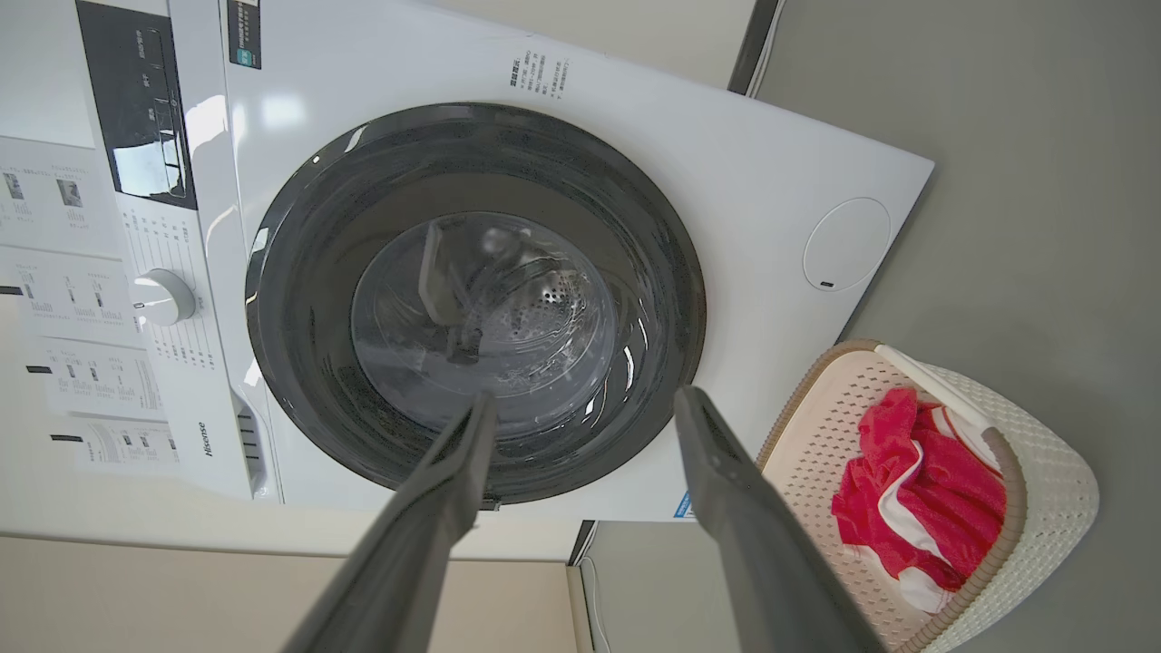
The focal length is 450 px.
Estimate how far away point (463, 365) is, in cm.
61.3
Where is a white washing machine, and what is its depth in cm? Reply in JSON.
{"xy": [453, 209], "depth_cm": 47.6}
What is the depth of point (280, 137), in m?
0.445
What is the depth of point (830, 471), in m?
0.568
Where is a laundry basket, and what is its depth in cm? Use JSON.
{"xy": [864, 368], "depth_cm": 45.7}
